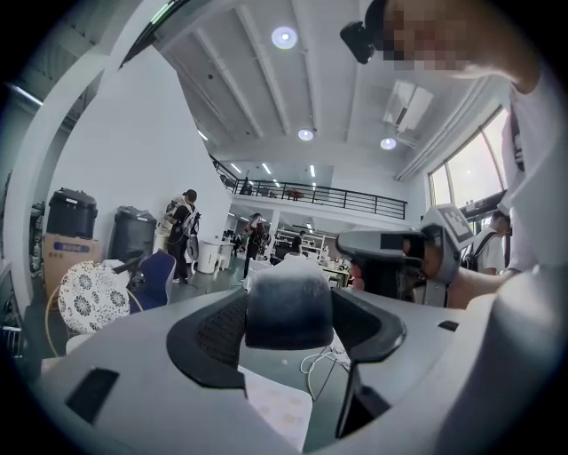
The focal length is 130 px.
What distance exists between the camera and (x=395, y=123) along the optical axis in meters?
2.29

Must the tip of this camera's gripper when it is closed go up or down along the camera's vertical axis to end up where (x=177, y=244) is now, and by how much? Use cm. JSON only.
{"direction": "down", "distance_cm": 25.7}

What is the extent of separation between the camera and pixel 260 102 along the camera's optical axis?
4082 mm

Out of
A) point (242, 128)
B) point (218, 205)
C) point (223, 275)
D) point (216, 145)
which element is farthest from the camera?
point (216, 145)

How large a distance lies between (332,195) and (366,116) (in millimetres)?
3216

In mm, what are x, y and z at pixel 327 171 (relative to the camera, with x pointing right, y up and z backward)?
(2198, 2849, -6699)

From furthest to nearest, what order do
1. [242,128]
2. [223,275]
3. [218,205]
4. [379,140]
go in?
[242,128] > [379,140] > [218,205] > [223,275]

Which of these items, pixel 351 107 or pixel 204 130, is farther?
pixel 204 130

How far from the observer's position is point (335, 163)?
17.760 ft

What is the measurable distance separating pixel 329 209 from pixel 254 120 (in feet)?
16.63

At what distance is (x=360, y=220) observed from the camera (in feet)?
14.89

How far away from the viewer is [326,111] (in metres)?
3.92

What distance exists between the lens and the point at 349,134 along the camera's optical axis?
457.1cm

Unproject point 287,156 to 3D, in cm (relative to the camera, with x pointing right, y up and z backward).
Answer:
(2.4, 325.3, -595.1)

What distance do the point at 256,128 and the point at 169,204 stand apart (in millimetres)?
5374

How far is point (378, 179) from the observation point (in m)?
4.92

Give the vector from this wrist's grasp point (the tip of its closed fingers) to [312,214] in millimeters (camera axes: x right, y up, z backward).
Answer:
(982, 462, -4879)

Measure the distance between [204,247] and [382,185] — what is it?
660.6 centimetres

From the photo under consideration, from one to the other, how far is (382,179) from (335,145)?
2.54 meters

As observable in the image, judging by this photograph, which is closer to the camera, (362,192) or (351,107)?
(351,107)

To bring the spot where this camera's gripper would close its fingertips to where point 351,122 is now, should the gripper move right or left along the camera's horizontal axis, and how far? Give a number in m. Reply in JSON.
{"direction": "right", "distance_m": 2.354}

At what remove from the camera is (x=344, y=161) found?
5.29 meters

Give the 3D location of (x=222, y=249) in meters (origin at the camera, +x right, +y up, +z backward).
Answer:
(-1.667, -0.619, -3.258)

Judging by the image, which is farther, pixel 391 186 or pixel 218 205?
pixel 391 186

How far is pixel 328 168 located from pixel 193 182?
6162 mm

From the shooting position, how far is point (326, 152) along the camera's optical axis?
5.48 m

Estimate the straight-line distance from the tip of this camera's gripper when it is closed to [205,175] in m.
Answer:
3.42
